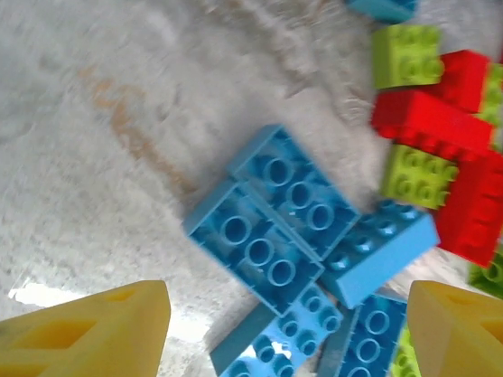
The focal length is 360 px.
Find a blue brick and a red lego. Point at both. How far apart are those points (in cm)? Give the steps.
Blue brick: at (302, 200), depth ≈ 17.0 cm
Red lego: at (410, 117), depth ≈ 17.8 cm
Gap across the image ≈ 6.8 cm
Depth gap = 17.8 − 17.0 = 0.8 cm
Distance = √(gap across the image² + depth gap²) = √(6.8² + 0.8²) = 6.8 cm
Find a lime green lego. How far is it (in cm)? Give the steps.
Position in the image: (406, 56)
Opposite edges: (373, 57), (438, 52)
Apparent span = √((438 − 373)² + (57 − 52)²) = 65 px
Actual span ≈ 3.6 cm
Depth = focal length × actual span ÷ apparent span = 360 × 3.6 ÷ 65 = 19.9 cm
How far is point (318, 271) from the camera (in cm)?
17.2
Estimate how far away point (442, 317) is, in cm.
7.2
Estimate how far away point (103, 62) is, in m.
0.150
